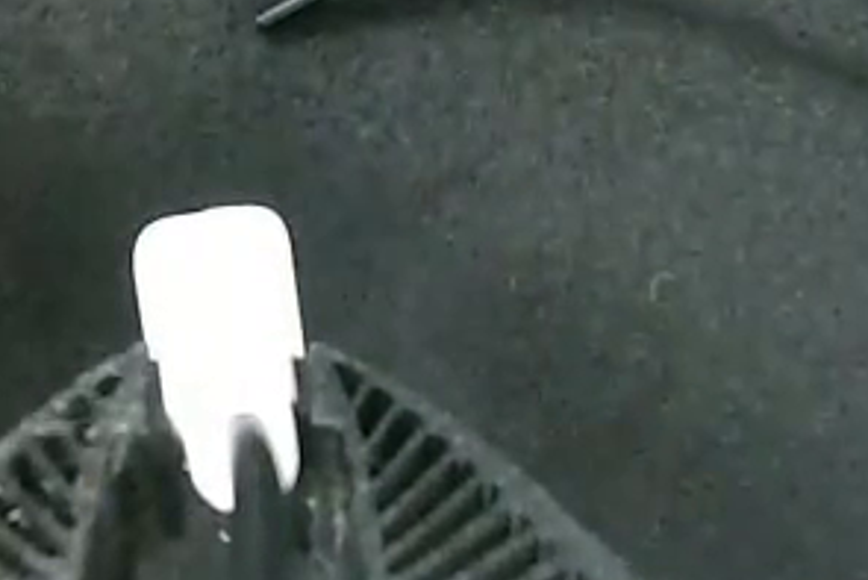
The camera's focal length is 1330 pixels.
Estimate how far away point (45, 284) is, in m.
0.197
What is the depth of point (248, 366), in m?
0.128
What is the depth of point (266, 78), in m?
0.207
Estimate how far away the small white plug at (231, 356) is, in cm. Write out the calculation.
Actual size ≈ 1.5 cm
Edges: (156, 369), (304, 345)
Size in the image = sqrt((304 - 156)^2 + (369 - 345)^2) = 150 px
Depth = focal length * actual size / size in the image = 1330 * 1.5 / 150 = 13.3 cm
